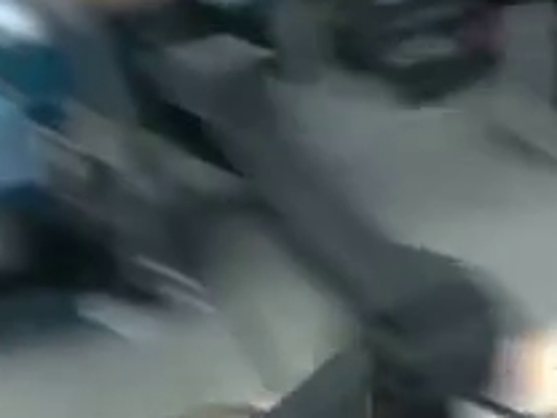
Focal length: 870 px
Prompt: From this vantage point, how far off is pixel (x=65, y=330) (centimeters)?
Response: About 211.6 cm

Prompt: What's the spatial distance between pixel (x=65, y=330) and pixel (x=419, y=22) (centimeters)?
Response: About 201.1 cm

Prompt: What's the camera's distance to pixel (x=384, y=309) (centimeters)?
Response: About 33.1 cm

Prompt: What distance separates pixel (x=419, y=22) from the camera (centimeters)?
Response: About 20.4 cm

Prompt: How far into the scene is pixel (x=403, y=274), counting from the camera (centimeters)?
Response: About 33.8 cm

